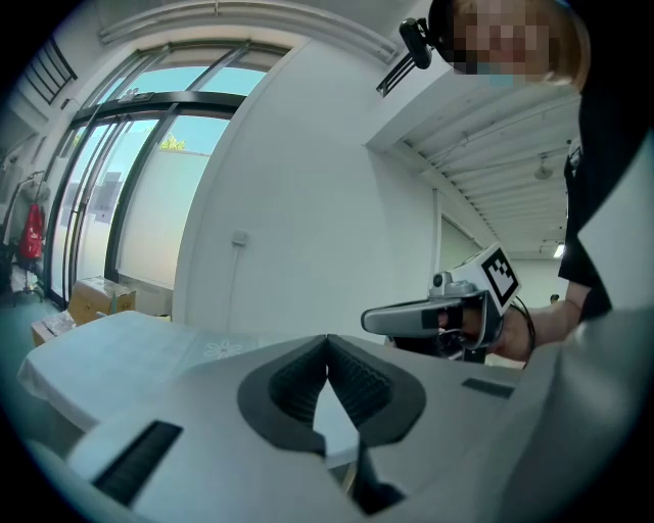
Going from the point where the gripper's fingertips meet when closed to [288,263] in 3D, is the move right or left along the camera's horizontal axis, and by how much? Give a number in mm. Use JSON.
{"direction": "left", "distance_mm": 268}

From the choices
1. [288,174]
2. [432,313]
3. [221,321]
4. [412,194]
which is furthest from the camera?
[412,194]

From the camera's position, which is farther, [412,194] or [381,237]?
[412,194]

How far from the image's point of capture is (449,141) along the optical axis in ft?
3.71

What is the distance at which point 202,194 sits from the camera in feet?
2.68

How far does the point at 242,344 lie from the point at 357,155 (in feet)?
5.33

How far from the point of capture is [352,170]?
1.22 metres

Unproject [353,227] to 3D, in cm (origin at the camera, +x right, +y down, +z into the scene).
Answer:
(20.9, -27.2, 120.5)

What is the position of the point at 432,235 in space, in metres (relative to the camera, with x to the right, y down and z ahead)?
(1.235, -0.301, 1.585)

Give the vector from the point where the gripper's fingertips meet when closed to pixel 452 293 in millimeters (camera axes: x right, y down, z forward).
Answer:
(147, -13, 49)

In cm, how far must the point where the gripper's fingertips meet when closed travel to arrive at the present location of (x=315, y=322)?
106.3

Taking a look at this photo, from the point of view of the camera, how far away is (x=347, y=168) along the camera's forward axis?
3.942 ft

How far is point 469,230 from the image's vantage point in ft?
7.03

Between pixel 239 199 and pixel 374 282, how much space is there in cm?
120.9

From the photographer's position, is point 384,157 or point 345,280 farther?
point 384,157

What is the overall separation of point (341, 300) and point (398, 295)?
594 millimetres

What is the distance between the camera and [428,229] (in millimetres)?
1558

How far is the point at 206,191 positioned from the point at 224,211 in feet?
0.64

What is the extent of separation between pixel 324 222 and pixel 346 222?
0.617 ft

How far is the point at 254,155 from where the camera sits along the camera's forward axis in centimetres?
94.4

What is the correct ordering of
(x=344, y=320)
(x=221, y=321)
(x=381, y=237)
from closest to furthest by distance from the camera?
(x=221, y=321), (x=344, y=320), (x=381, y=237)

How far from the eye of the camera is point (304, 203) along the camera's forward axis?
1.07 metres

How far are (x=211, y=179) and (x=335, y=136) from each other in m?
1.09

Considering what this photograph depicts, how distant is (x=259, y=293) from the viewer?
96.3 centimetres

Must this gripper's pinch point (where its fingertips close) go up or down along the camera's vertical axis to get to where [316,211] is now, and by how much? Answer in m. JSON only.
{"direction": "up", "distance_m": 0.417}

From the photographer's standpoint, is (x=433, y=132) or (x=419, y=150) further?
(x=419, y=150)

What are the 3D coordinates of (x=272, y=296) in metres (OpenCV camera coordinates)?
(-0.367, 0.240, 0.992)
